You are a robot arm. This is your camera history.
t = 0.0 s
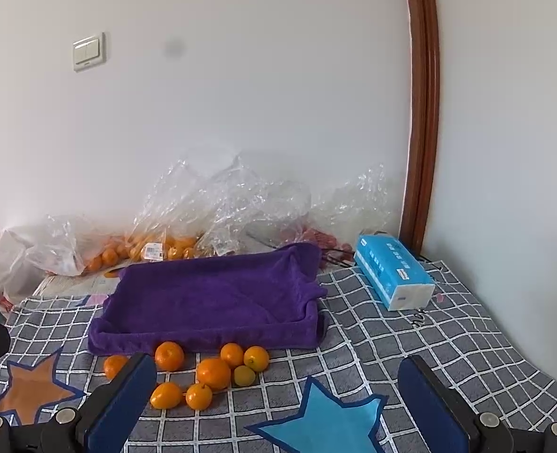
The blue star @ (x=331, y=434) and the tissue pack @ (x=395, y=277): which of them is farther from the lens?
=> tissue pack
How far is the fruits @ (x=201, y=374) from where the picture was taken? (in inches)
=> 12.0
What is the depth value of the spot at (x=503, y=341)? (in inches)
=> 14.8
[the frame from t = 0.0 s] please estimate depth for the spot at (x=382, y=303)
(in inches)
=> 17.8
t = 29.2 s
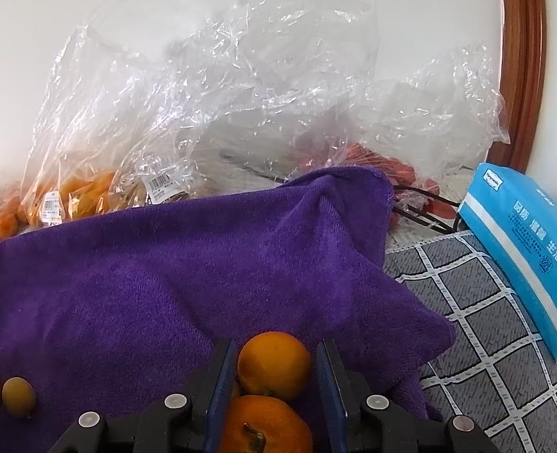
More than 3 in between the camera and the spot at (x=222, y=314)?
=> yes
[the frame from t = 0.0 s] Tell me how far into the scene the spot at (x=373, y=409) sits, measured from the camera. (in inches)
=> 10.7
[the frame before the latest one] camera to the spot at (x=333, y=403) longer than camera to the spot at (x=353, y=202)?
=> no
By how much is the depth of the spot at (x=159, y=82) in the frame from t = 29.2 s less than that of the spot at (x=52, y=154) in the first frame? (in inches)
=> 12.2
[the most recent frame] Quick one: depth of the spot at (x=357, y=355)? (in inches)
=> 4.8
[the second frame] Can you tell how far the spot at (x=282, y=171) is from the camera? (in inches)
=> 10.1
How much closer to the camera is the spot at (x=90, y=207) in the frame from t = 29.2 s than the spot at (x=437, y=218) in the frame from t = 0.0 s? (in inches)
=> 15.7
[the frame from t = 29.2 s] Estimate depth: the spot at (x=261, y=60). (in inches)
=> 7.6
